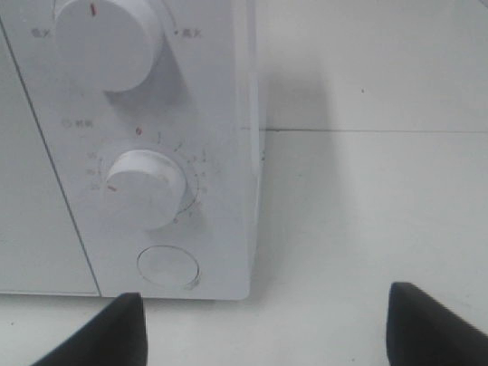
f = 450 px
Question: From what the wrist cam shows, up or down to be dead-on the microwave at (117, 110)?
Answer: Up in the wrist-cam view.

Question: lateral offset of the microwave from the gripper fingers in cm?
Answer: It's 6.1 centimeters left.

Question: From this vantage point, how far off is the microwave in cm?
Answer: The depth is 20.3 centimeters.

